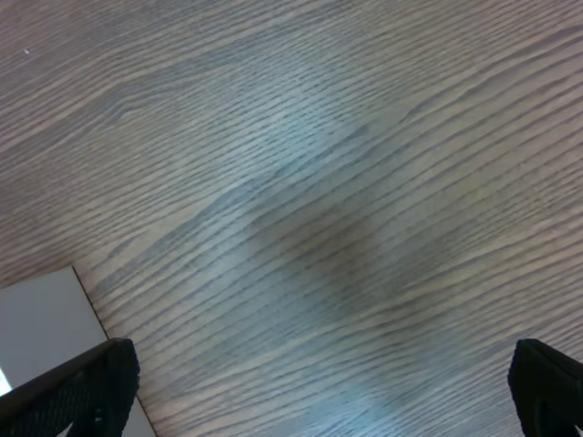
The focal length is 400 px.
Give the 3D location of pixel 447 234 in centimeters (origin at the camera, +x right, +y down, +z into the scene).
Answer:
(11.5, 1.2, 28.2)

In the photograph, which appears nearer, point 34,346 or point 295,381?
point 34,346

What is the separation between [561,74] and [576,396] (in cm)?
28.3

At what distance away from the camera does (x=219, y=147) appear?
11.24 inches

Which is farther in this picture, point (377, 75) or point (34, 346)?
point (377, 75)

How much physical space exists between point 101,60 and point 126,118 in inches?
1.73

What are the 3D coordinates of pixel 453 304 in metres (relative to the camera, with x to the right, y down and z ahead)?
(0.121, 0.064, 0.286)

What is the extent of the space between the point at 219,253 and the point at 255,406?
0.390 ft

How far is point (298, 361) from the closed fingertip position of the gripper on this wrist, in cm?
21.2

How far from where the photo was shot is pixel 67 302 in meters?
0.280

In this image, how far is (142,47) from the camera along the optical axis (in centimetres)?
28.3

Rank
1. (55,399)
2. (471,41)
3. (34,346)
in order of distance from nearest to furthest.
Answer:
(55,399) → (34,346) → (471,41)

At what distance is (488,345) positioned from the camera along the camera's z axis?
28.7cm

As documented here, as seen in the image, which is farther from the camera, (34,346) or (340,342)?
(340,342)

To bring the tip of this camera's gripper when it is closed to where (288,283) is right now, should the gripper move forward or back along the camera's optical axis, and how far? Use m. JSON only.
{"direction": "forward", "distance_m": 0.195}

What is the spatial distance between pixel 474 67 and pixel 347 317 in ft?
0.666

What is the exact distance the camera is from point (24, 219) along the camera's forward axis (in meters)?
0.296

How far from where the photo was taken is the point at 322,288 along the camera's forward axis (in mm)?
289

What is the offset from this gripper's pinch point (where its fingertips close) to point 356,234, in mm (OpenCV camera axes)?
(42, -23, 190)

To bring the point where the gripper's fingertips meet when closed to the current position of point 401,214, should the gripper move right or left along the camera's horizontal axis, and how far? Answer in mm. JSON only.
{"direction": "right", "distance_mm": 74}

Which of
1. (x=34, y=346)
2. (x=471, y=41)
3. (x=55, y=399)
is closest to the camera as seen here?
(x=55, y=399)

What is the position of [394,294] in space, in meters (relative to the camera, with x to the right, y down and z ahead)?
(0.076, 0.056, 0.287)

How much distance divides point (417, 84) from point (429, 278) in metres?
0.141

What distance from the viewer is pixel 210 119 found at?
0.284 meters

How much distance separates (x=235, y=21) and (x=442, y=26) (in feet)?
0.483

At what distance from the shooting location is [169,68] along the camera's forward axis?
0.929 ft

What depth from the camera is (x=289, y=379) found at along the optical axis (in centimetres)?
29.5
